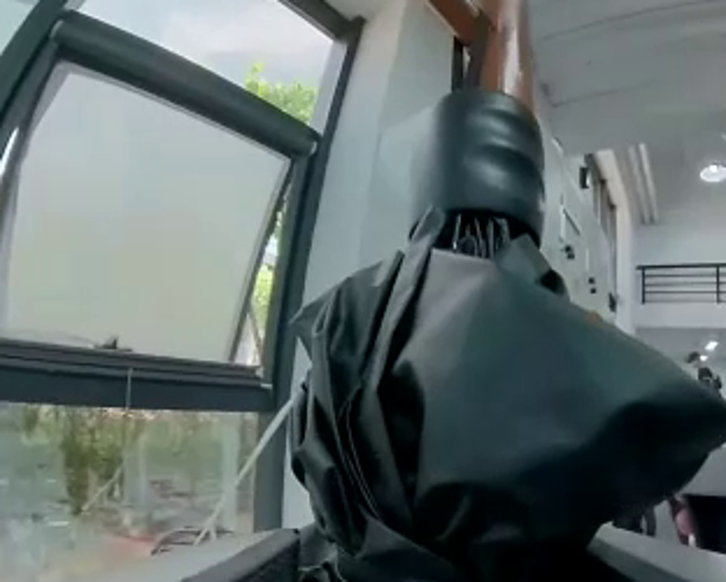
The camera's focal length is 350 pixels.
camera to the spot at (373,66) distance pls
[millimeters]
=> 1200
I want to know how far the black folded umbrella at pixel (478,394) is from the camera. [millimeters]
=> 66
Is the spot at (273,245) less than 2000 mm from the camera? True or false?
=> true
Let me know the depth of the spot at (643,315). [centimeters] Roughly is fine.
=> 583
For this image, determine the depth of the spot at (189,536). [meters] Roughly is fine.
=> 0.78
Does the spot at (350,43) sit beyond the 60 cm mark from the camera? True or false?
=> true
